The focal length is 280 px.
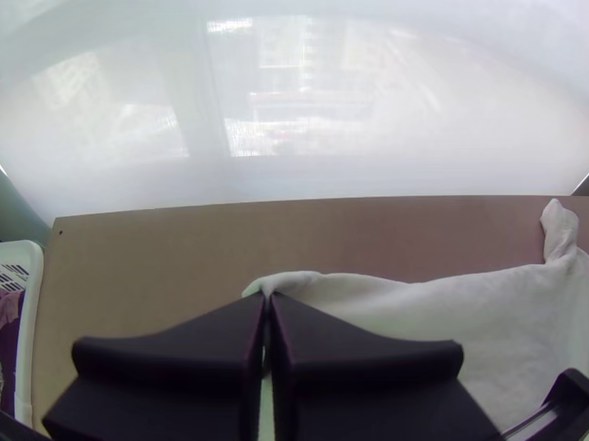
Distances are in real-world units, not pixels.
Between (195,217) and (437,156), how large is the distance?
19.90 inches

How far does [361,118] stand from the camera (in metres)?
0.469

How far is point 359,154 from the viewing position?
53.8cm

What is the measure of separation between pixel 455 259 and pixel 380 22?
0.331m

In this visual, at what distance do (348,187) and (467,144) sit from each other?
0.967 feet

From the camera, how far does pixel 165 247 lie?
0.288 m

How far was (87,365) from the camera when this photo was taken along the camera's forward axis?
34mm

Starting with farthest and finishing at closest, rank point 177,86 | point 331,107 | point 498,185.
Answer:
point 498,185
point 331,107
point 177,86

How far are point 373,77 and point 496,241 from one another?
0.305m

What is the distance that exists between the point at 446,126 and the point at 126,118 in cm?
60.0

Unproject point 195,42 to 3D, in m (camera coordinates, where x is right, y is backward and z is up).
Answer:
(-0.133, -0.322, 0.255)

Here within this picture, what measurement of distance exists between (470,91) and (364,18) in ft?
0.825

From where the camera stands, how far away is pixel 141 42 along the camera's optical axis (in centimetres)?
30.2

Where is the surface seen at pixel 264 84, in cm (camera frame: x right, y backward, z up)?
(-4.2, -40.1, 21.2)

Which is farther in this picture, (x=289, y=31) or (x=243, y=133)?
(x=243, y=133)

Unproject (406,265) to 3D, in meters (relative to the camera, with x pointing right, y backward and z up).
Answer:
(0.122, -0.285, -0.047)

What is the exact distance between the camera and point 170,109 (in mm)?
413

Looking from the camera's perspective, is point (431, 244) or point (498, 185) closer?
point (431, 244)

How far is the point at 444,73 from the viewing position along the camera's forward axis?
1.262 feet

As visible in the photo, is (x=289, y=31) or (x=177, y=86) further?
(x=177, y=86)

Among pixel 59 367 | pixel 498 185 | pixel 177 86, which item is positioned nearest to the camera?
pixel 59 367

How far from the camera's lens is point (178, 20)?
0.947 ft

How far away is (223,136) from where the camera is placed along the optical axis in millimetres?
480
